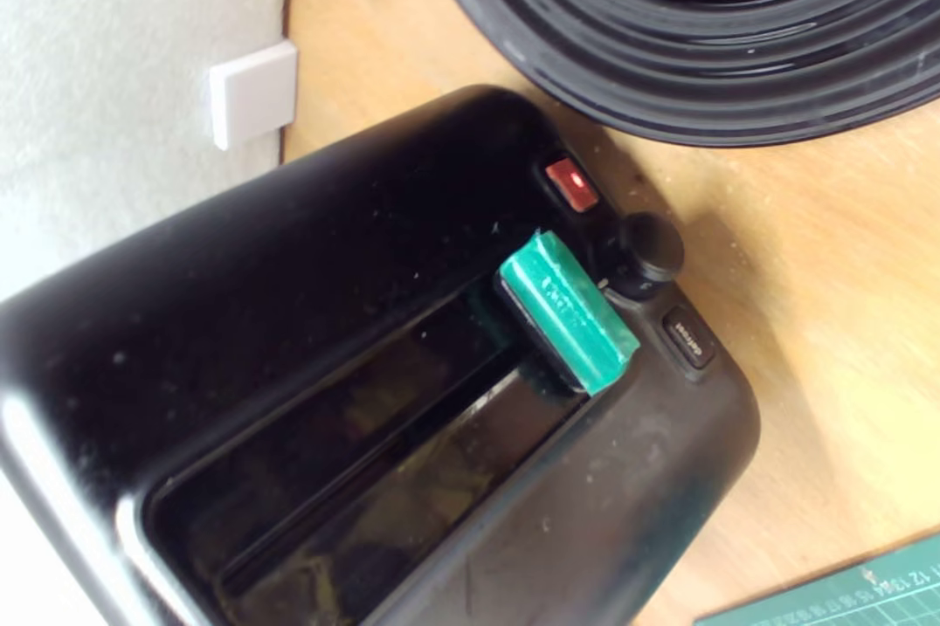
**Which appears later when sweeping across the photo from left to right, the toaster or the round knob?
Options: the toaster | the round knob**
the round knob

**Suppose two grippers wait at opposite side edges of the image. Which one, right or left, has the longer reach to the round knob?
Options: left | right**
left

**Scanning upward from the bottom edge of the image, which of the toaster or the red button @ x=572, y=183 do you hit first?
Options: the red button | the toaster**
the toaster

**A person stands across from the camera looking straight at it. To that person, is the toaster on the right or left side of the red button @ x=572, y=183?
Options: right | left**
right

**Printing this photo line by line beginning at the top, would the red button @ x=572, y=183 start printing earlier than the toaster?
Options: yes | no**
yes

